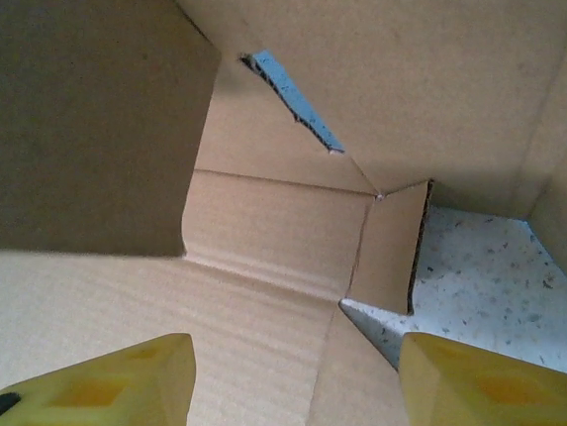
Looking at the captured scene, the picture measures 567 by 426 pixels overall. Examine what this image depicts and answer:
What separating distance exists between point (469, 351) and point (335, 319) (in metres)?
0.092

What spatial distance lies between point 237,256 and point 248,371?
0.054m

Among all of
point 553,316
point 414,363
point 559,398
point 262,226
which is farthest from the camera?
point 262,226

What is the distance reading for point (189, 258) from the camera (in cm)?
20.7

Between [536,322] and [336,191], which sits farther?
[336,191]

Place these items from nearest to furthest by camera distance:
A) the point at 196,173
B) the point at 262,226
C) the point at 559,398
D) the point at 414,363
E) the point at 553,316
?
the point at 559,398, the point at 414,363, the point at 553,316, the point at 262,226, the point at 196,173

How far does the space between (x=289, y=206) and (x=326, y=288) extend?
44mm

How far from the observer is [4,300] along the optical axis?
0.264 m

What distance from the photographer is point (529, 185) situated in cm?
11.6

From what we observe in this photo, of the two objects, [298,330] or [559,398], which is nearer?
[559,398]

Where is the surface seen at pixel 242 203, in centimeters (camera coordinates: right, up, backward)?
(-2.1, 0.5, -20.1)

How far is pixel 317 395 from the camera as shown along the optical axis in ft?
0.531

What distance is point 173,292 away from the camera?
20.6 centimetres

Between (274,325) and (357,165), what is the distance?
0.083 meters

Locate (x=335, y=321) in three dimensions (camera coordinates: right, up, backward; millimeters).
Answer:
(23, -46, -166)

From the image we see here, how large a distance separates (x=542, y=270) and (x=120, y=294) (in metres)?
0.206

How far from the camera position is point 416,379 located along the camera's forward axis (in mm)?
81

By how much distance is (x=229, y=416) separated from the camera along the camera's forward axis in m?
0.176

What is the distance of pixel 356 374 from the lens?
15.7 centimetres

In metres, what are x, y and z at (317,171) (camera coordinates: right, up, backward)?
(0.014, 0.017, -0.161)

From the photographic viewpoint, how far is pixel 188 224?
8.36 inches

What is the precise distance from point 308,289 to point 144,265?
9.9cm
